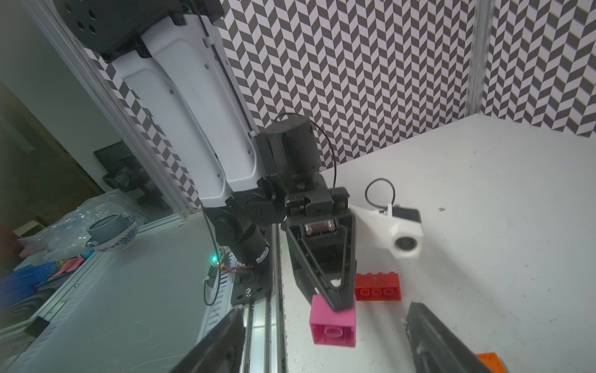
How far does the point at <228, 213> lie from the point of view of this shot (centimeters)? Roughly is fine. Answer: 31 cm
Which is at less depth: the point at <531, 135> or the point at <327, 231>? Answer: the point at <327, 231>
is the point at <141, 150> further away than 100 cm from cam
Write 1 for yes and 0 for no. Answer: 0
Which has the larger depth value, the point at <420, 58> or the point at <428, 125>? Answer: the point at <428, 125>
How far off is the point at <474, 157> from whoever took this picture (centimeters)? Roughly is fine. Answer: 49 cm
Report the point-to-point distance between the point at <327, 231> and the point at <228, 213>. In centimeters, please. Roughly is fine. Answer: 18 cm
